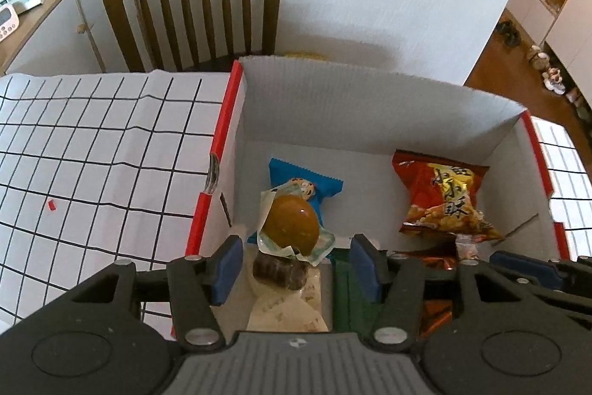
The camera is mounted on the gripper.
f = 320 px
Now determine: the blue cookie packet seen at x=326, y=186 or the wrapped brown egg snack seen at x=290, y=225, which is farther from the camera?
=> The blue cookie packet.
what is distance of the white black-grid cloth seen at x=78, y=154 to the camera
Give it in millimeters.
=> ~309 millimeters.
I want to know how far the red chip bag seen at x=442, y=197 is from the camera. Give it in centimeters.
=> ~26.2 centimeters.
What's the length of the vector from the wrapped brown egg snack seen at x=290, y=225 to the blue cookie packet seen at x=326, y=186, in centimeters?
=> ~7.4 centimeters.
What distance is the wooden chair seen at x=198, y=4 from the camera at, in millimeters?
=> ~745 millimeters.
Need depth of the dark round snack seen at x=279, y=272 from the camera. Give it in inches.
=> ~8.2 inches.
